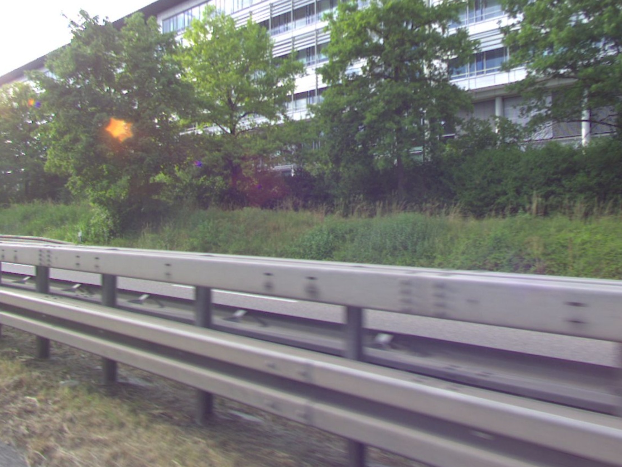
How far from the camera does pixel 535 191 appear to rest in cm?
2119

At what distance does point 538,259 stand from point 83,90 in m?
21.6

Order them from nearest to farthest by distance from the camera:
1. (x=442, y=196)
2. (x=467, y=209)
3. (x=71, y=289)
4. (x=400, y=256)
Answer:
1. (x=71, y=289)
2. (x=400, y=256)
3. (x=467, y=209)
4. (x=442, y=196)

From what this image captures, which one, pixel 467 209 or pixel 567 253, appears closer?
pixel 567 253

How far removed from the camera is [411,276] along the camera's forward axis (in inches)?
657

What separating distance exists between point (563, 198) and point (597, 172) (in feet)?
4.79

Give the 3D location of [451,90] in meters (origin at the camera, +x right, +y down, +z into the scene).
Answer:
(6.20, -6.15, 24.22)

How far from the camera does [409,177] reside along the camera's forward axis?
2665 cm

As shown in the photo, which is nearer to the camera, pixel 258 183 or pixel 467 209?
pixel 467 209

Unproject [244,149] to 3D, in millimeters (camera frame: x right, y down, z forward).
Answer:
(-3691, -4539, 30789)

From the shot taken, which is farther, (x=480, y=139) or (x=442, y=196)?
(x=480, y=139)

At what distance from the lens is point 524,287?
566 inches

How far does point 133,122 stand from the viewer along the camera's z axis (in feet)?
92.0

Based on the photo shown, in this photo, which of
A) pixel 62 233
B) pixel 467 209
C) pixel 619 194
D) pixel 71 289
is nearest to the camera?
pixel 71 289

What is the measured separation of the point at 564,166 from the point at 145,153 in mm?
19023

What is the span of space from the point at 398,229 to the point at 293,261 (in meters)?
4.09

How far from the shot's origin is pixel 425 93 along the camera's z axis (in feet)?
79.2

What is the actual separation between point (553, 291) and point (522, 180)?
31.4 feet

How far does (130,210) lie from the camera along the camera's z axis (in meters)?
29.0

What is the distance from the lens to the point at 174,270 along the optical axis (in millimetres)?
18292

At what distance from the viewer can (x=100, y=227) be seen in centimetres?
3119

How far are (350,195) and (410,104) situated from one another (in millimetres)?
6375

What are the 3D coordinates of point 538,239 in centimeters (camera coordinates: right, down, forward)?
(606, 15, 1478)
